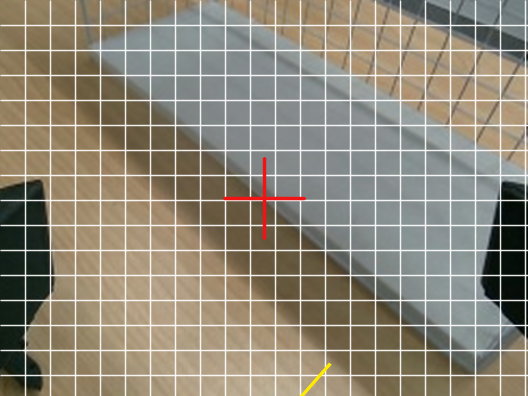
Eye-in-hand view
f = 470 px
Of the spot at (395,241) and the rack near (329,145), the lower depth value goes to the spot at (395,241).
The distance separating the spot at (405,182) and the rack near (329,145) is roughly 2 inches.
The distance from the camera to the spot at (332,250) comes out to 12 inches.
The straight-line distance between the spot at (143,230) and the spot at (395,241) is 6 inches.
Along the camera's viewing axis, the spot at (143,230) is 12 inches out.
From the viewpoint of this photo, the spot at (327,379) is 10 inches away.
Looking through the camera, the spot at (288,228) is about 12 inches away.
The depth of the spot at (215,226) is 12 inches.
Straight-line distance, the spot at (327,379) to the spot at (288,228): 4 inches.
